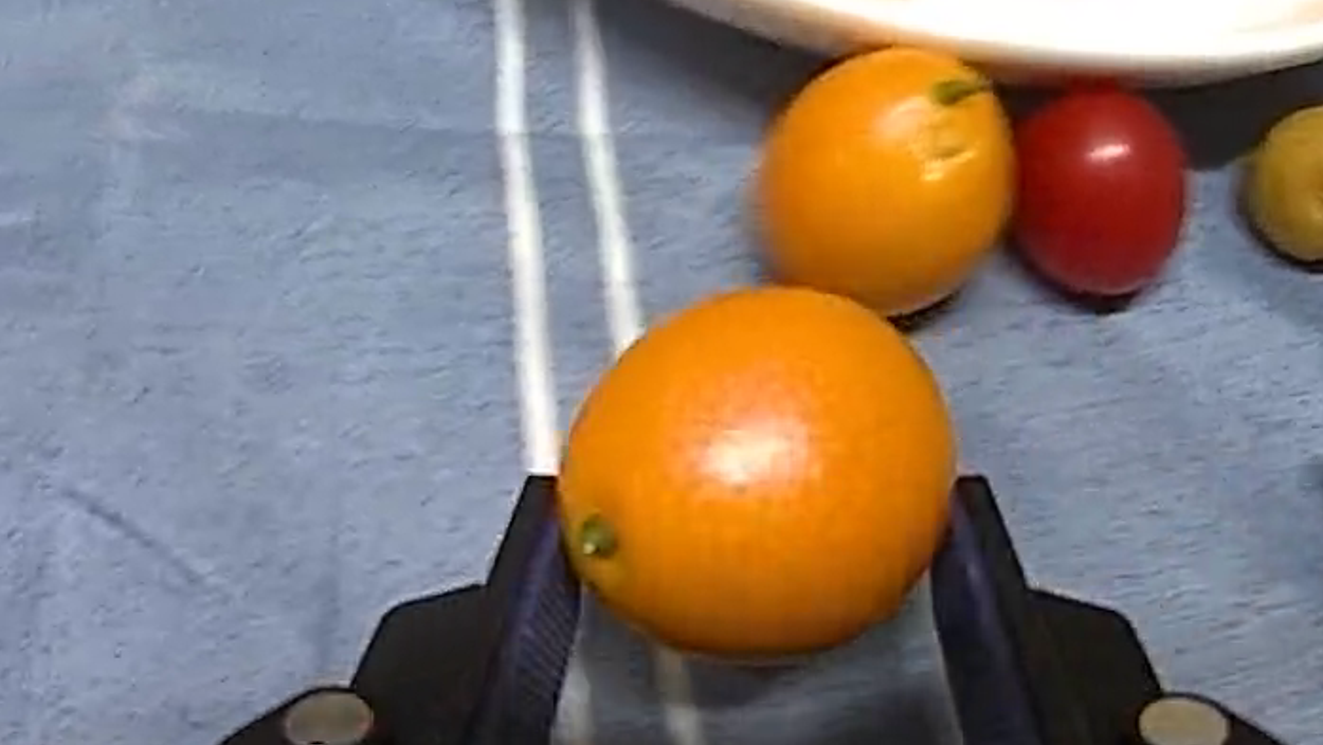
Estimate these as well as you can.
[request] Which way should the camera pan to push the orange-yellow fruit at pixel (893, 156) out of the frame as quickly as possible: right or left?
1) left
2) right
[reply] 1
[request] A rangefinder aimed at the tangerine at pixel (755, 472) accidentally measured the orange-yellow fruit at pixel (893, 156) instead. Is the resulting reading for the tangerine at pixel (755, 472) too low or too high?
1) too low
2) too high
[reply] 2
[request] Suppose the orange-yellow fruit at pixel (893, 156) and the tangerine at pixel (755, 472) traded spots. Would the orange-yellow fruit at pixel (893, 156) then be farther from the camera than the tangerine at pixel (755, 472)?
1) yes
2) no
[reply] 2
